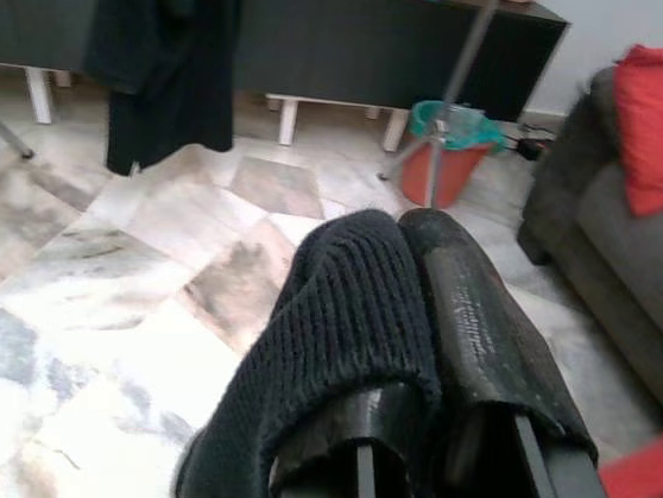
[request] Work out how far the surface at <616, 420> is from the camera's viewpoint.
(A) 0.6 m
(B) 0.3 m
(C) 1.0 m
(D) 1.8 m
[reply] C
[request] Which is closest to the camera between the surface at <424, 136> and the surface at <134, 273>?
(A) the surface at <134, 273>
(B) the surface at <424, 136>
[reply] A
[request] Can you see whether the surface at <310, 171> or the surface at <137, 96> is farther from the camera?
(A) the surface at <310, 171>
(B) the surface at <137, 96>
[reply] A
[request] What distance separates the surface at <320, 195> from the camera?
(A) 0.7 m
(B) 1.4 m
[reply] B
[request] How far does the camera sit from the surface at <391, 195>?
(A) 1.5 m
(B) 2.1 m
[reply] A
